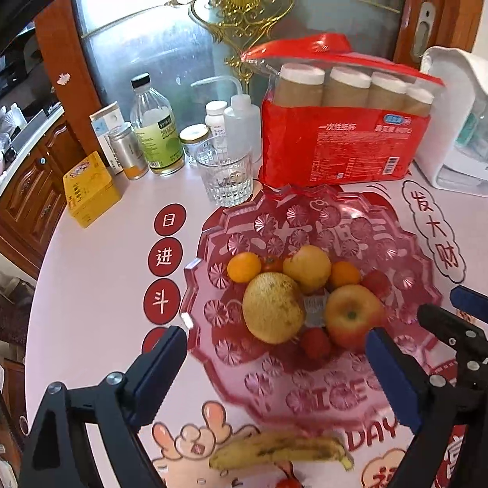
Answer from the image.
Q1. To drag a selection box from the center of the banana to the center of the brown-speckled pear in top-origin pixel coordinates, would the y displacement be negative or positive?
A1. negative

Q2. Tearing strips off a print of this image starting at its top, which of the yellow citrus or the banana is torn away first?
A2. the yellow citrus

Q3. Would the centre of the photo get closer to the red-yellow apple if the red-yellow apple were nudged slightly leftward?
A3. yes

